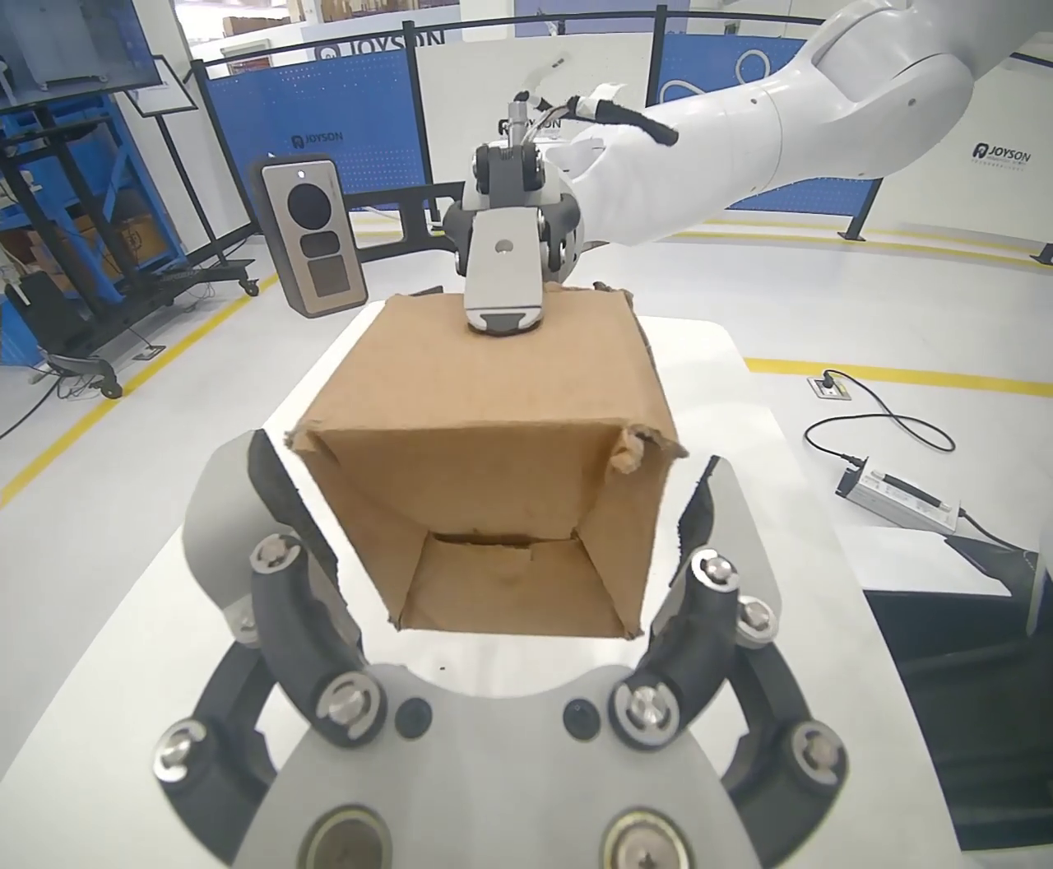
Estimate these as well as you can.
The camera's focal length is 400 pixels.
Does the cardboard near <491, 478> have a width larger than 0.093 m? Reply YES or NO.

NO.

